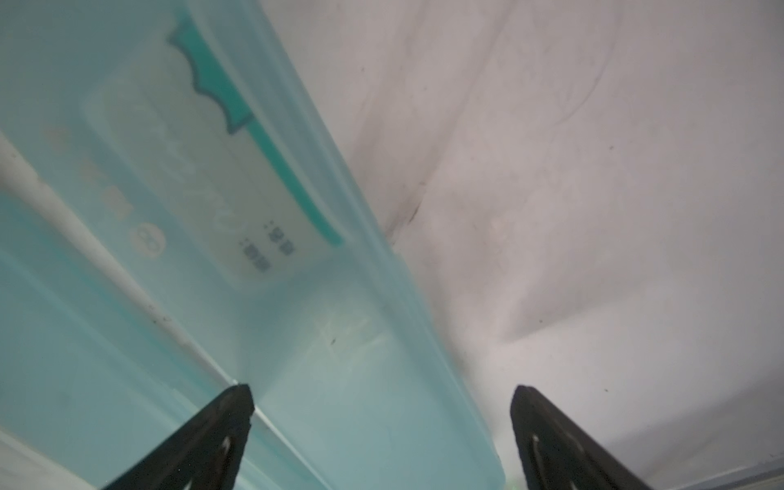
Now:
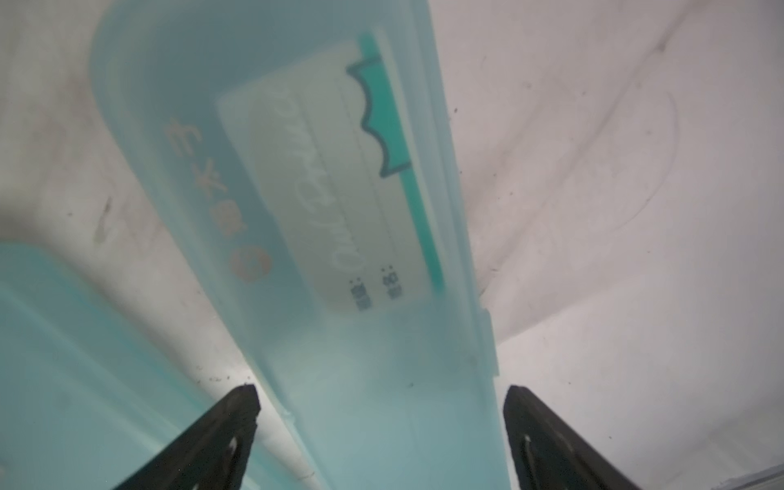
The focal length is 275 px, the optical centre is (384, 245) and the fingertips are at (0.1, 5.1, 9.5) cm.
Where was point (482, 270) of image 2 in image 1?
[410, 185]
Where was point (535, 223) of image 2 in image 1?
[460, 123]
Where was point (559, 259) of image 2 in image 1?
[498, 166]
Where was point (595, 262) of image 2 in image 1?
[544, 167]
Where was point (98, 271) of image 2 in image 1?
[48, 210]
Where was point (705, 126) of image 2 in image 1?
out of view
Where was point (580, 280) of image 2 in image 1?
[529, 190]
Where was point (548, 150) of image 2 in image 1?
[458, 30]
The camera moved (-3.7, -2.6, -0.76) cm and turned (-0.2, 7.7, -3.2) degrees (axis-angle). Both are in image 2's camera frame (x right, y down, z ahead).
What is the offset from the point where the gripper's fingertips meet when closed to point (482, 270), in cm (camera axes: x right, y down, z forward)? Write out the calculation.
Same point in image 1: (410, 185)
Lens distortion: small
Corrected for the turn = (410, 185) rotated by (0.2, -7.7, 3.2) degrees = (376, 185)
Shift in x = 376 − 482 = -106 px
Pixels from centre = 376 − 384 = -8 px
Depth = (focal length × move right − pixels from centre × move ahead) / shift = (275 × (-3.7) − (-8) × (-0.76)) / (-106) = (-1017.5 − 6.08) / (-106) = -1023.58 / (-106) = 9.7 cm
Right of the camera = (x − centre x) × depth / focal length = (482 − 384) × 9.7 / 275 = 3.5 cm
Down from the camera = (y − centre y) × depth / focal length = (270 − 245) × 9.7 / 275 = 0.9 cm
Offset = (right, down, depth) − fingertips = (3.5, 0.9, 9.7) − (0.1, 5.1, 9.5) = (3.4, -4.2, 0.2) cm
Would the fingertips close on that exact spot? no
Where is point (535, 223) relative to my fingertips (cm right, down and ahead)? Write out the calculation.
Same point in image 1: (460, 123)
Lens distortion: small
Corrected for the turn = (460, 123) rotated by (0.2, -7.7, 3.2) degrees = (428, 129)
Shift in x = 428 − 535 = -107 px
Pixels from centre = 428 − 384 = 44 px
Depth = (focal length × move right − pixels from centre × move ahead) / shift = (275 × (-3.7) − 44 × (-0.76)) / (-107) = (-1017.5 − (-33.44)) / (-107) = -984.06 / (-107) = 9.2 cm
Right of the camera = (x − centre x) × depth / focal length = (535 − 384) × 9.2 / 275 = 5.1 cm
Down from the camera = (y − centre y) × depth / focal length = (223 − 245) × 9.2 / 275 = -0.7 cm
Offset = (right, down, depth) − fingertips = (5.1, -0.7, 9.2) − (0.1, 5.1, 9.5) = (5.0, -5.8, -0.3) cm
Would the fingertips close on that exact spot? no
